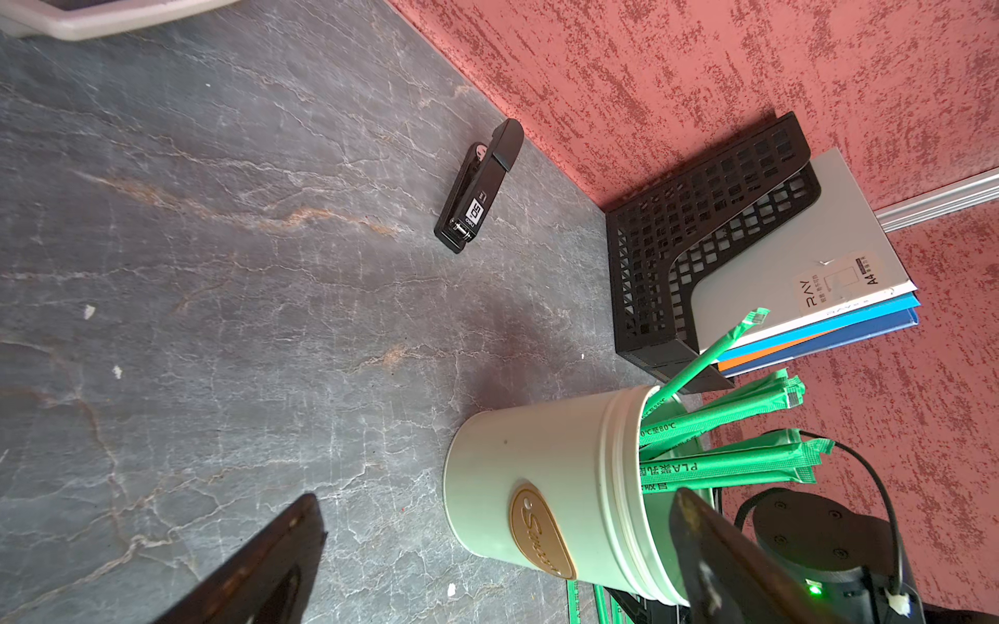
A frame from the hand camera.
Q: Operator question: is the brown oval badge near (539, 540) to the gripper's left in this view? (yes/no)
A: No.
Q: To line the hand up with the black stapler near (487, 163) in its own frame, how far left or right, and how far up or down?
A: 8 mm to the left, then 53 mm up.
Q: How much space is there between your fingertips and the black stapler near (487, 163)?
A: Approximately 307 mm.
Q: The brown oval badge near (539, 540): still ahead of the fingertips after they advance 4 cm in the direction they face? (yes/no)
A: Yes.
